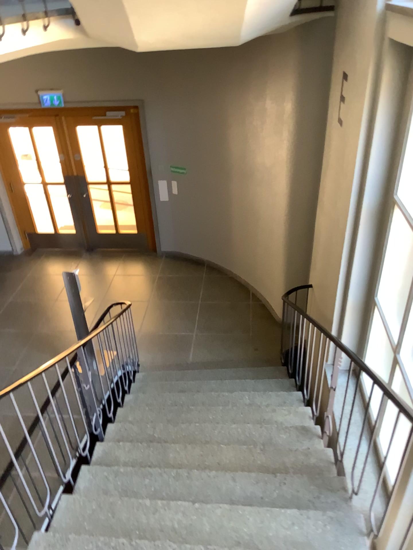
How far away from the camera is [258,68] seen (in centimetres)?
490

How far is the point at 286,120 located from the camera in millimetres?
4738

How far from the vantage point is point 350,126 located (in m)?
3.41

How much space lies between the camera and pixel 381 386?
83.3 inches

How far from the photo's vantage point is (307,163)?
4.70m

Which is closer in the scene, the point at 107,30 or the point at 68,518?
the point at 68,518

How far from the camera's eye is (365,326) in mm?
3680

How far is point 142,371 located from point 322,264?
2.15m

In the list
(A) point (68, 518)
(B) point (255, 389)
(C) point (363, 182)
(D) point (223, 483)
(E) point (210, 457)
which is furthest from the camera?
(B) point (255, 389)

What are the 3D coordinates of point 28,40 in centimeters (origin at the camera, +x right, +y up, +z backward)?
(-136, 175, -347)

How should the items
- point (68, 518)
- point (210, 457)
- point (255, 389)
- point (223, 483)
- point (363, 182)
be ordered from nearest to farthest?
point (68, 518)
point (223, 483)
point (210, 457)
point (363, 182)
point (255, 389)

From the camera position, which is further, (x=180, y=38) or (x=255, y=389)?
(x=255, y=389)

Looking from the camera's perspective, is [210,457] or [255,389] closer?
[210,457]

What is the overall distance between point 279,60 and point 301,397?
3274mm

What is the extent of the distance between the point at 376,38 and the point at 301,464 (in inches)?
104

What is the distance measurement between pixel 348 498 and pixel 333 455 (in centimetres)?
50

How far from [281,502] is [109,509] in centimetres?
93

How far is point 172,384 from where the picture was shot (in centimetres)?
438

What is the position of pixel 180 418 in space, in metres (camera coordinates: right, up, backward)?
(-0.20, -1.18, -3.59)

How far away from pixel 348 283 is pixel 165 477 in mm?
2083

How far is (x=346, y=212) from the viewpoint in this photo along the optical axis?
3484 mm

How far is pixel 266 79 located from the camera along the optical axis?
4.83 meters

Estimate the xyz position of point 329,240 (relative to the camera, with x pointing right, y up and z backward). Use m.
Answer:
(1.05, 0.24, -3.87)
